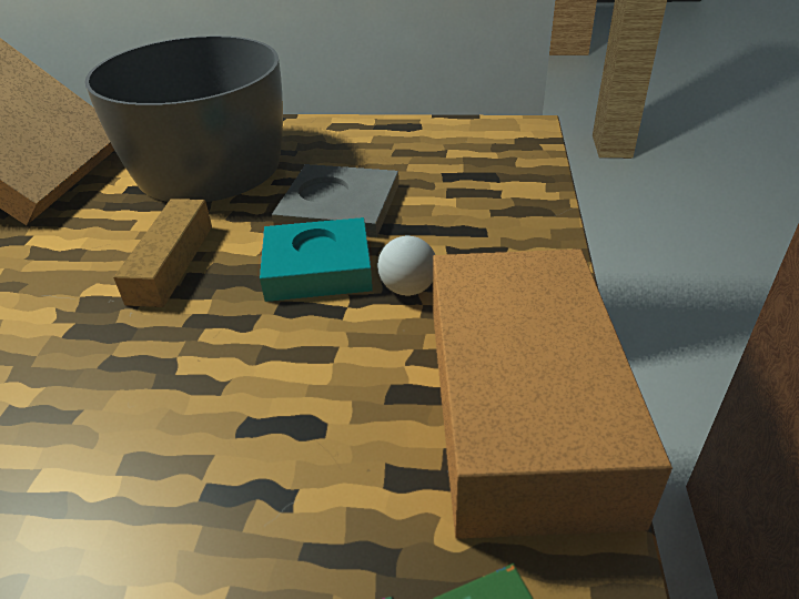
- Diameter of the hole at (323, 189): 4.4 cm
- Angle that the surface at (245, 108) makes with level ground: 87°
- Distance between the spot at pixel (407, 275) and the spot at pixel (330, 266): 6.0 cm
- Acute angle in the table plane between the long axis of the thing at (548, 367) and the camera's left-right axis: 89°
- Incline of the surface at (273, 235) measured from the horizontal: 0°
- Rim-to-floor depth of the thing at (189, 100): 9.4 cm
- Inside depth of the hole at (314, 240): 0.7 cm
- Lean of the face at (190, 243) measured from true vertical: 0°
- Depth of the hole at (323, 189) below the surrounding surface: 0.6 cm
